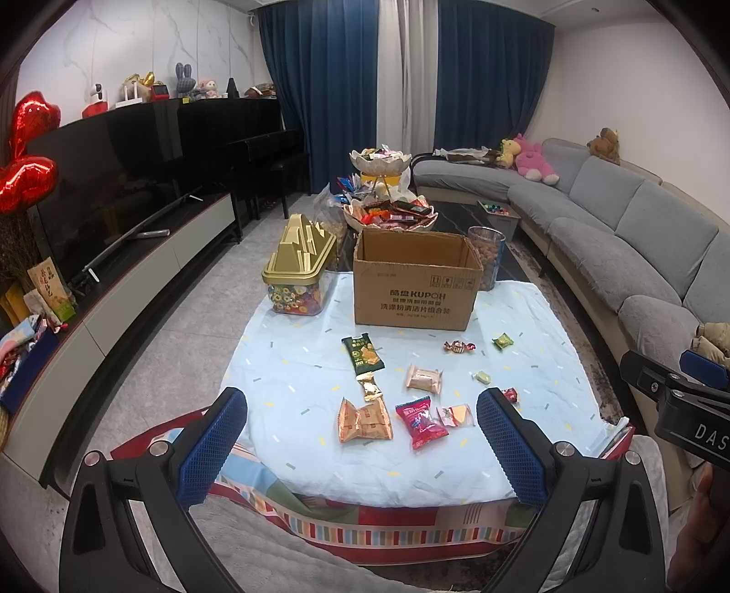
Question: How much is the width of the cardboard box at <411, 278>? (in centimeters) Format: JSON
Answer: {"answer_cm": 23}

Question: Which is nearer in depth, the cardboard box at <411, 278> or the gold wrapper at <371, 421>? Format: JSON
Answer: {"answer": "gold wrapper"}

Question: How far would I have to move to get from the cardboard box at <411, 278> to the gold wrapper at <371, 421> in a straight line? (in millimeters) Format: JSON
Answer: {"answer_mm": 250}

